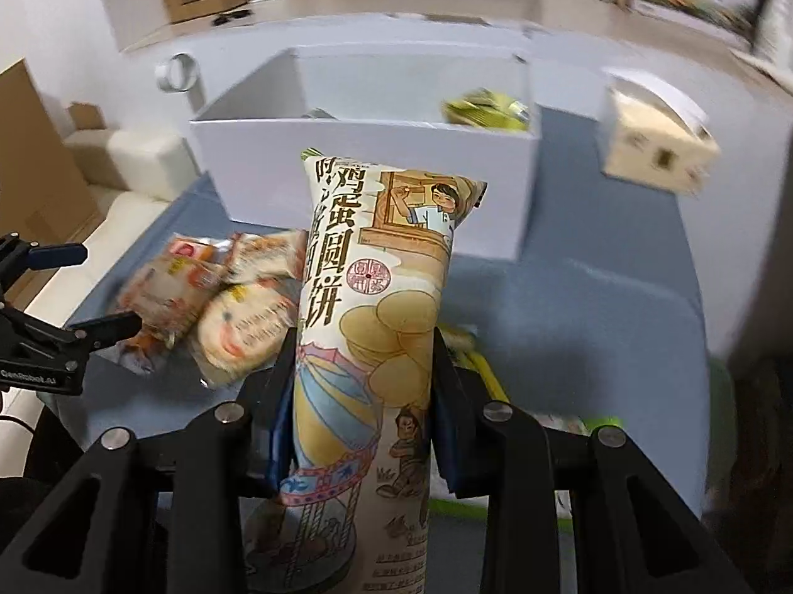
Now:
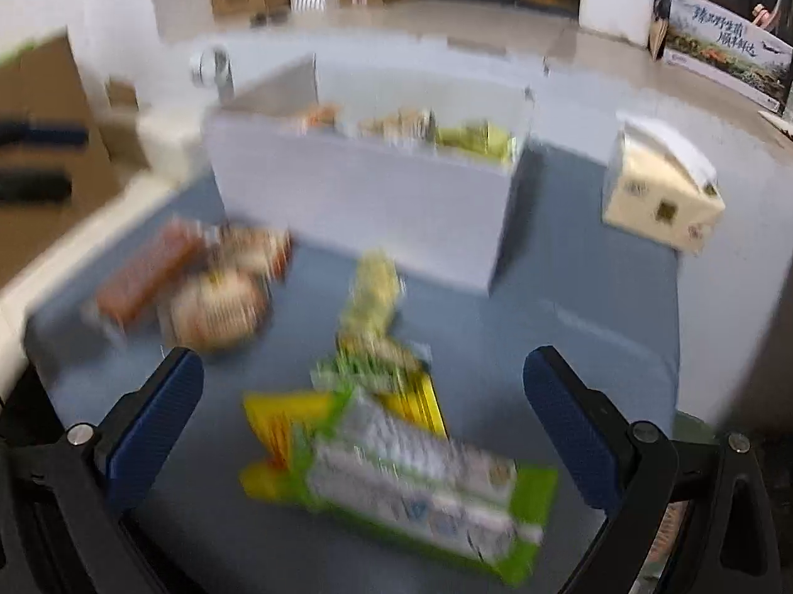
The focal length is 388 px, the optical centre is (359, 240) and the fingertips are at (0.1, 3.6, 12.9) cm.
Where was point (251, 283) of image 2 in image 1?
[276, 289]
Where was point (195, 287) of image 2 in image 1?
[219, 304]
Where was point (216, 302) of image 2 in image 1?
[246, 315]
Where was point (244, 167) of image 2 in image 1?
[246, 170]
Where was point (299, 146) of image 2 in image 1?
[301, 140]
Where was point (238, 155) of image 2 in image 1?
[236, 158]
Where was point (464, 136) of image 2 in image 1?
[471, 109]
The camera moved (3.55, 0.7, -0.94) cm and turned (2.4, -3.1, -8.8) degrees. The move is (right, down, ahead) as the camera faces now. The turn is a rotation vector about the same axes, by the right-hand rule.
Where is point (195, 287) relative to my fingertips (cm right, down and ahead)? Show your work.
Match in image 1: (219, 304)
Lens distortion: too large to triangulate
Depth ≈ 30.7 cm
Right of the camera ≈ -13.9 cm
Down from the camera ≈ 4.0 cm
From the fingertips = (right, down, depth) - fingertips = (-13.9, 4.0, 30.7) - (0.1, 3.6, 12.9) = (-14.0, 0.4, 17.8) cm
Between the fingers? no
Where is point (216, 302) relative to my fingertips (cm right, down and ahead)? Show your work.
Match in image 1: (246, 315)
Lens distortion: too large to triangulate
Depth ≈ 28.8 cm
Right of the camera ≈ -11.2 cm
Down from the camera ≈ 4.9 cm
From the fingertips = (right, down, depth) - fingertips = (-11.2, 4.9, 28.8) - (0.1, 3.6, 12.9) = (-11.3, 1.3, 15.9) cm
Between the fingers? no
